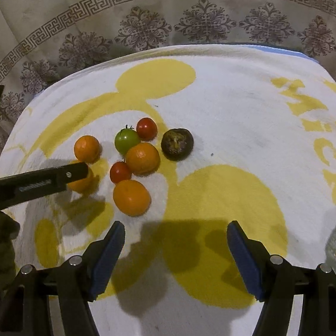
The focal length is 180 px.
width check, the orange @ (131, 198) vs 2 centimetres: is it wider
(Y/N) Y
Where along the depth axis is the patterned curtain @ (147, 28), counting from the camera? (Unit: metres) 0.33 metres, roughly.
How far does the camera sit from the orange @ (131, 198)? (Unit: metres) 0.18 metres, roughly.
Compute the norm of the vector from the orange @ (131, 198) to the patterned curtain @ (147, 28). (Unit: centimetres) Straight line: 42 centimetres.
